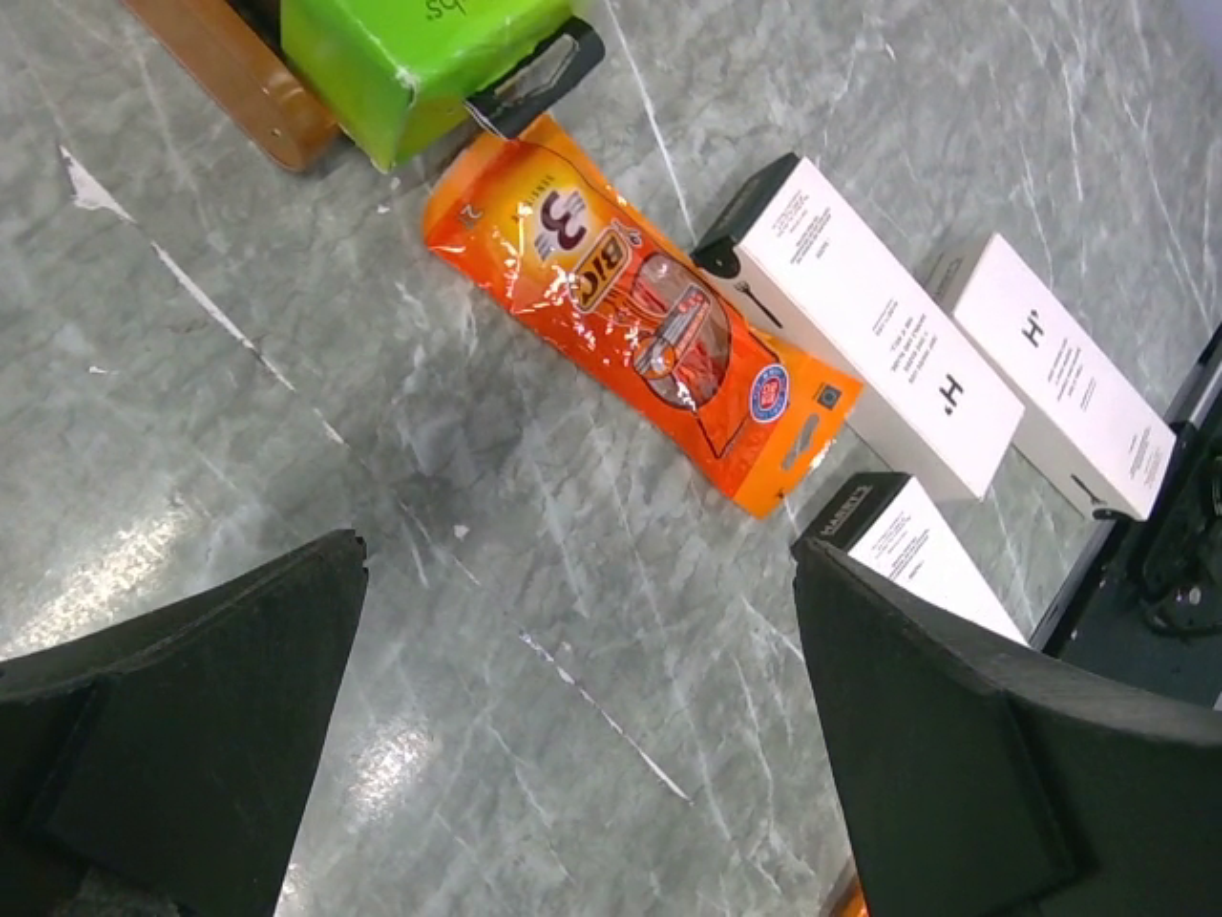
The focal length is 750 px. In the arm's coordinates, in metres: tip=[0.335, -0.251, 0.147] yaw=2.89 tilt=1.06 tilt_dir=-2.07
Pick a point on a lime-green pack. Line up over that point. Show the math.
Lime-green pack: pixel (396, 67)
Spot straight below the gripper: (444, 552)
Offset right in the image ≈ -0.035 m
Offset up in the image ≈ 0.128 m
Image right, in the arm's axes = (cos(yaw), sin(yaw)) = (cos(2.89), sin(2.89)) = (-0.969, 0.249)
Image up, in the arm's axes = (-sin(yaw), cos(yaw)) = (-0.249, -0.969)
Move = offset right × image right + offset up × image up = -0.035 × (-0.969, 0.249) + 0.128 × (-0.249, -0.969) = (0.002, -0.133) m
New position = tip + move = (0.335, -0.251) + (0.002, -0.133) = (0.337, -0.384) m
Length of the move = √(0.002² + (-0.133)²) = 0.133 m
Lined up to begin with (within 0.02 m)? 0.133 ≥ 0.02, so no
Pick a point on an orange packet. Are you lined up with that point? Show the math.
Orange packet: pixel (524, 214)
Spot straight below the gripper: (444, 552)
Offset right in the image ≈ 0.019 m
Offset up in the image ≈ 0.123 m
Image right, in the arm's axes = (cos(yaw), sin(yaw)) = (cos(2.89), sin(2.89)) = (-0.969, 0.249)
Image up, in the arm's axes = (-sin(yaw), cos(yaw)) = (-0.249, -0.969)
Move = offset right × image right + offset up × image up = 0.019 × (-0.969, 0.249) + 0.123 × (-0.249, -0.969) = (-0.049, -0.114) m
New position = tip + move = (0.335, -0.251) + (-0.049, -0.114) = (0.286, -0.365) m
Length of the move = √((-0.049)² + (-0.114)²) = 0.124 m
Lined up (within 0.02 m)? 0.124 ≥ 0.02, so no
